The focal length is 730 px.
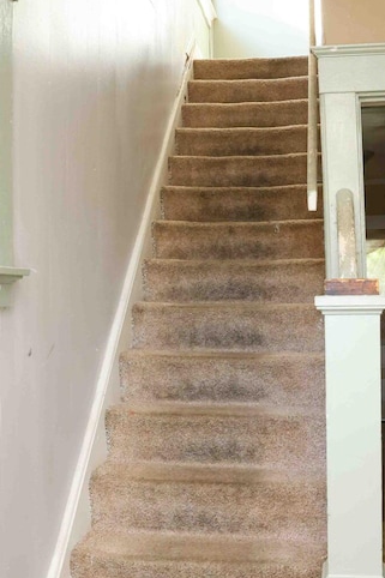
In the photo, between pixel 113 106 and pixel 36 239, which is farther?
pixel 113 106

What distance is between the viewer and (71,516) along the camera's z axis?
2370 millimetres

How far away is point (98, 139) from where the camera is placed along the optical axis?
2766mm

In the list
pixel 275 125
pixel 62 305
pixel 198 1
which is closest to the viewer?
pixel 62 305

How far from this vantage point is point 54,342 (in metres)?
2.28

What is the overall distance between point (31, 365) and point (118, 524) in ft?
2.56

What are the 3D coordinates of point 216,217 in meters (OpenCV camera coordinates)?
(0.13, -0.38, 3.85)

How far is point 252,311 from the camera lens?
10.5 ft

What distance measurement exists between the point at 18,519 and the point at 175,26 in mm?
3479

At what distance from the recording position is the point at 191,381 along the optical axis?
9.81 ft

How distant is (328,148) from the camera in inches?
101

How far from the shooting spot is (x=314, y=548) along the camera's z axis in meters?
2.36

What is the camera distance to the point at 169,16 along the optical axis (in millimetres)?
4390

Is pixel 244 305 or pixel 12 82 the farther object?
pixel 244 305

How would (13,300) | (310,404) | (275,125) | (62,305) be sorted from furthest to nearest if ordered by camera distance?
(275,125), (310,404), (62,305), (13,300)

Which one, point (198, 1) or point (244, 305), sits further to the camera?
point (198, 1)

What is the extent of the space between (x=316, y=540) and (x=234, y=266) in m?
1.44

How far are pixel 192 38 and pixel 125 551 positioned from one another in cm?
387

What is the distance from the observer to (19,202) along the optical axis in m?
2.02

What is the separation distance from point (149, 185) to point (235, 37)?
3196 millimetres

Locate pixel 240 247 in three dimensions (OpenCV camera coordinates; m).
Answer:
(0.24, -0.21, 3.60)

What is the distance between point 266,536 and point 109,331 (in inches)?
39.7

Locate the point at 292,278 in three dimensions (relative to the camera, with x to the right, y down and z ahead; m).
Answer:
(0.46, -0.05, 3.33)
